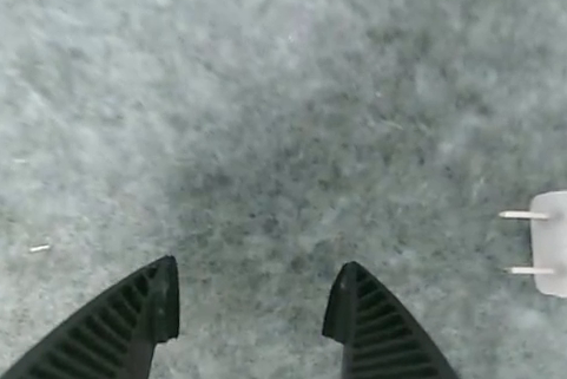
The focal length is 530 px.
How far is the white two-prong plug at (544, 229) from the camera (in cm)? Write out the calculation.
Physical size ≈ 2.4 cm
Endpoints: (544, 194), (544, 293)
Size in the image = 293 − 194 = 99 px
Distance from the camera = focal length × physical size ÷ size in the image = 530 × 2.4 ÷ 99 = 12.8 cm
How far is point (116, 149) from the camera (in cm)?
13.4
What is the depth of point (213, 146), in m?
0.134
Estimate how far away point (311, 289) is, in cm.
13.8
